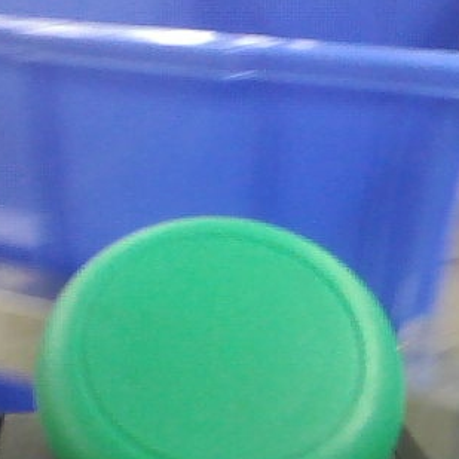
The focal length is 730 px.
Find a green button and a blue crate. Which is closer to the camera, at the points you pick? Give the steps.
Green button: pixel (222, 383), depth ≈ 8.2 cm
Blue crate: pixel (98, 94), depth ≈ 41.6 cm
Compare the depths: 8.2 < 41.6
Closer to the camera: green button
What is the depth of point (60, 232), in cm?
48.0
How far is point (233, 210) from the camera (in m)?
0.424
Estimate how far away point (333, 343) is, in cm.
8.5
